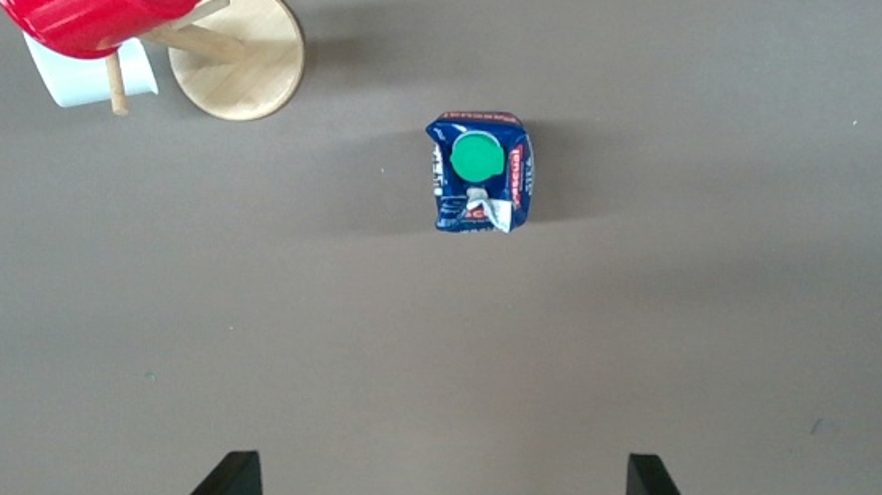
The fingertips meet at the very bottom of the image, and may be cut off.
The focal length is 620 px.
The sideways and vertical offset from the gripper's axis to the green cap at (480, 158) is 0.01 m right and 0.10 m up.
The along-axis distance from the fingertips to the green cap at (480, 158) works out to 0.25 m.
